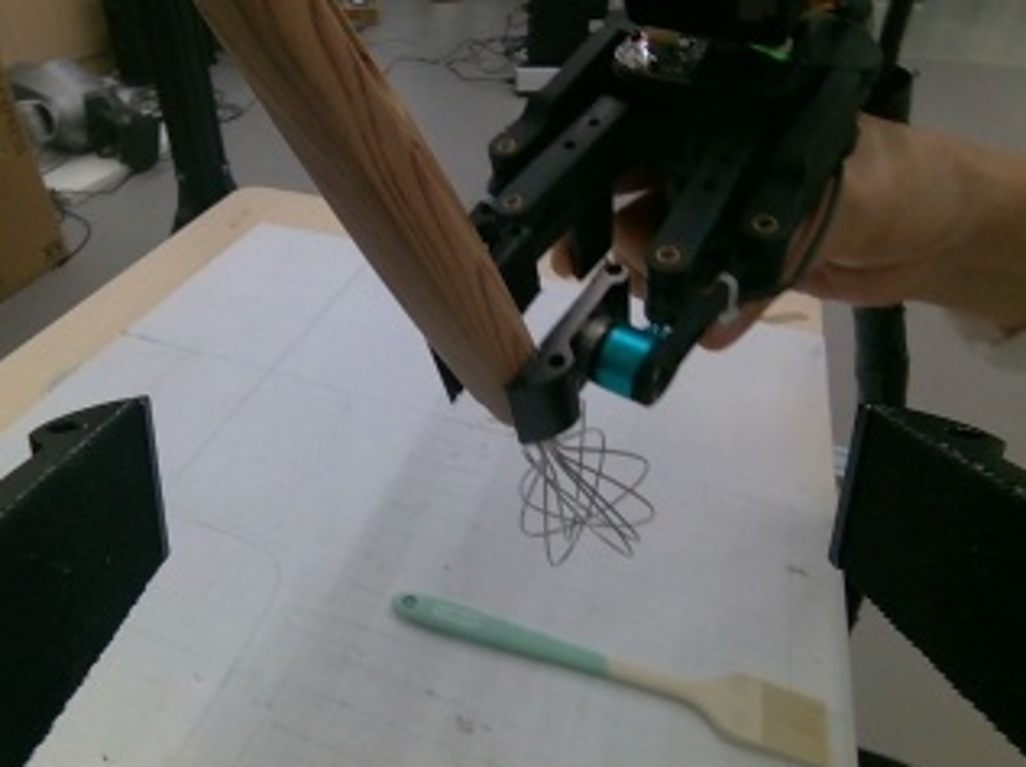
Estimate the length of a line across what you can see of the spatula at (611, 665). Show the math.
Physical span: about 20.0 cm
Endpoints: (402, 595), (826, 737)
Span in pixels = sqrt((826 - 402)^2 + (737 - 595)^2) = 447 px
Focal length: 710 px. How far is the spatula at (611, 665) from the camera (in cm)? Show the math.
Depth = focal length * physical span / span in pixels = 710 * 20.0 / 447 = 31.8 cm
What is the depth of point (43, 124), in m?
2.135
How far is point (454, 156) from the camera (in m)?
2.296
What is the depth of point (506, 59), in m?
3.106
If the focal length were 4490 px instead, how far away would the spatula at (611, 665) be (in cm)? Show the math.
Depth = focal length * physical span / span in pixels = 4490 * 20.0 / 447 = 200.9 cm
